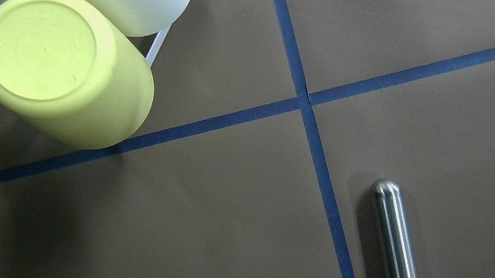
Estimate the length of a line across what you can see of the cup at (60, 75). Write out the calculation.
True size ~ 5.7 cm
Opposite edges: (28, 122), (102, 15)
Size in the image = sqrt((102 - 28)**2 + (122 - 15)**2) = 130 px
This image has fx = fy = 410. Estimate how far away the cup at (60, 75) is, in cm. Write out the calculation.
Depth = focal length * true size / size in the image = 410 * 5.7 / 130 = 18.0 cm
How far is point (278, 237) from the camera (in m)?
0.321
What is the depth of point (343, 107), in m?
0.321
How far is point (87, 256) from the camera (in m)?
0.327
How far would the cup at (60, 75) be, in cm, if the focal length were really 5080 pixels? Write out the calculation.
Depth = focal length * true size / size in the image = 5080 * 5.7 / 130 = 222.7 cm
